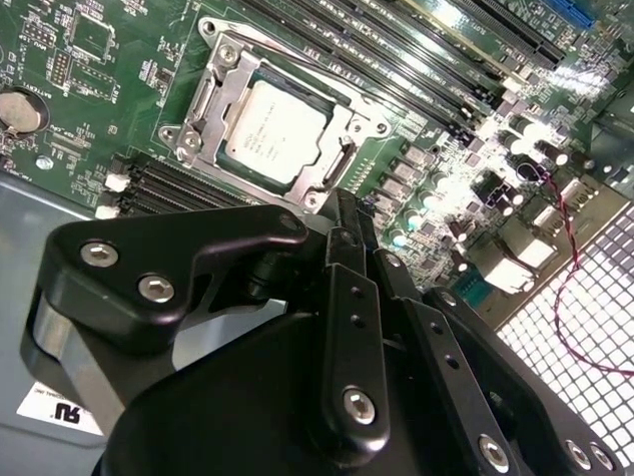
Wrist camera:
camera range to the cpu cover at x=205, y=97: 18.7 centimeters
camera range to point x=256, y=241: 9.9 centimeters
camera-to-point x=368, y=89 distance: 19.1 centimeters
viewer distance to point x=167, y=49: 18.2 centimeters
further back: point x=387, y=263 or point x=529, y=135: Point x=529, y=135
